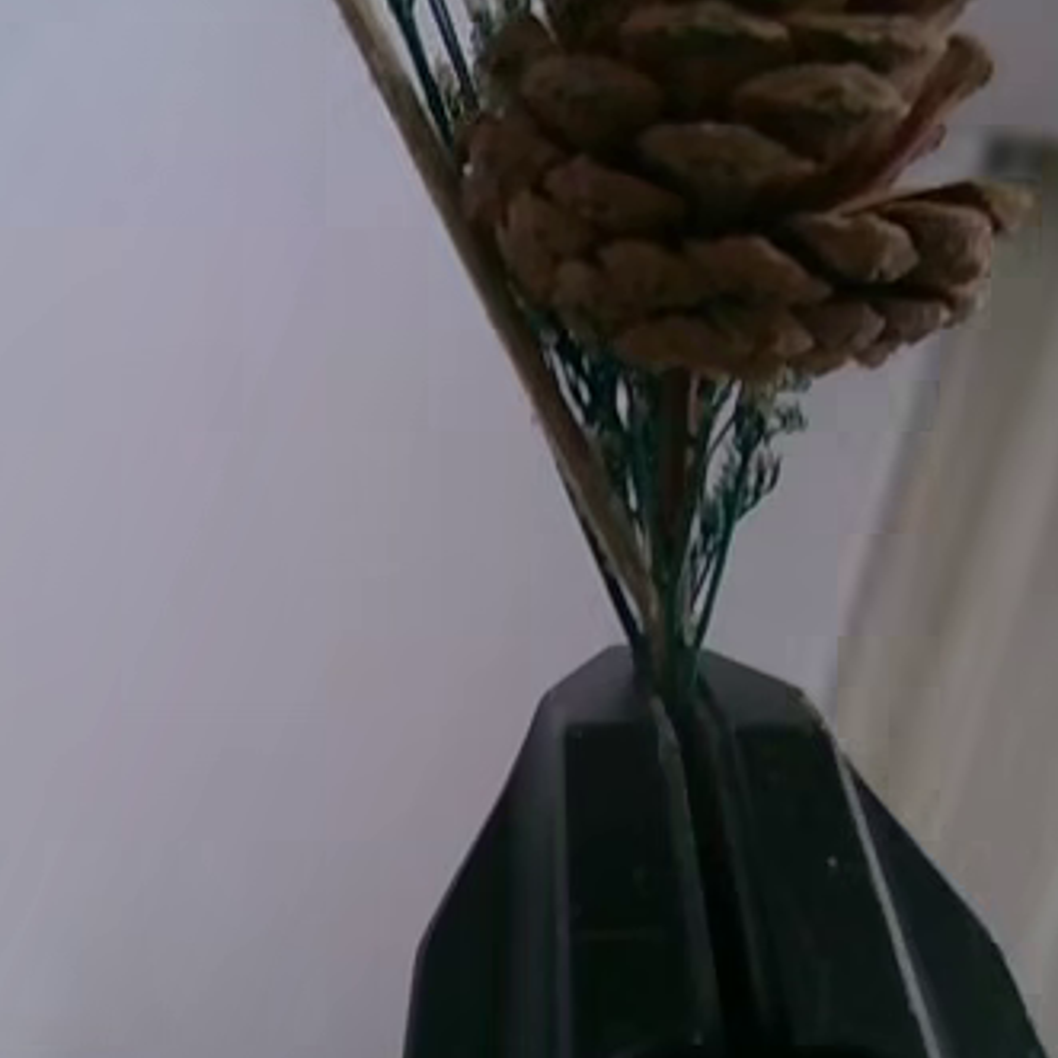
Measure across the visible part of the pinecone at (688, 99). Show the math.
True size ~ 3.5 cm
Edges: (484, 99), (957, 99)
Size in the image = 957 - 484 = 473 px
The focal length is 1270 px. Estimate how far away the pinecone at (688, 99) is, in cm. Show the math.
Depth = focal length * true size / size in the image = 1270 * 3.5 / 473 = 9.4 cm
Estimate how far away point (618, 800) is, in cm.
7.4
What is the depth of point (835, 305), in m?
0.088
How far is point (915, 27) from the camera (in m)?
0.086
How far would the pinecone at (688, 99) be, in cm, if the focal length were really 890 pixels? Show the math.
Depth = focal length * true size / size in the image = 890 * 3.5 / 473 = 6.6 cm
